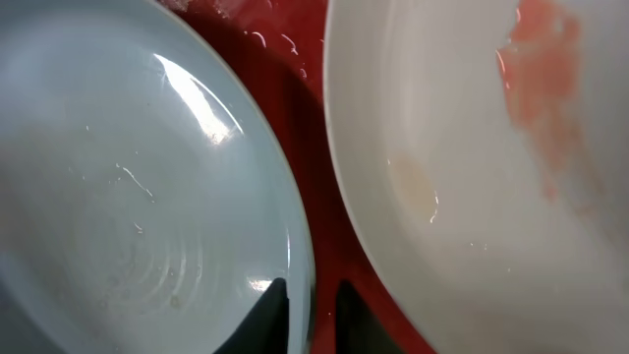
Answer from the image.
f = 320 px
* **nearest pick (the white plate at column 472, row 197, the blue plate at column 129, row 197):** white plate
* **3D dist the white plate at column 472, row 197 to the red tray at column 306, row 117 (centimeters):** 5.4
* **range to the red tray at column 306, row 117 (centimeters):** 9.9
